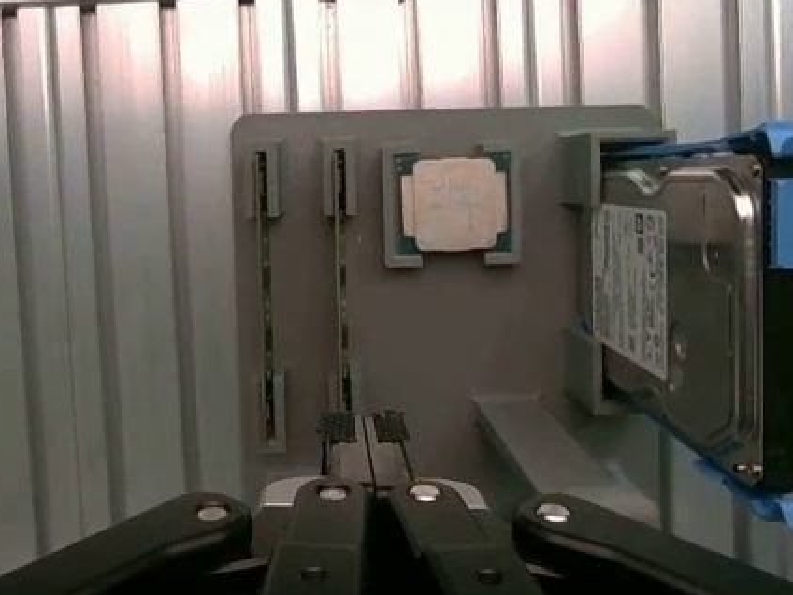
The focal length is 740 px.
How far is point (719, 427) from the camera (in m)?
0.231
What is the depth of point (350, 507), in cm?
10.1
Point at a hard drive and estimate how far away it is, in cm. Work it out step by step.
Pixel: (709, 332)
Opposite edges: (707, 156), (707, 461)
Size in pixels = 461 − 156 = 305 px
True size ≈ 10.1 cm
Distance = focal length × true size ÷ size in pixels = 740 × 10.1 ÷ 305 = 24.5 cm
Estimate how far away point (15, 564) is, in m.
0.376
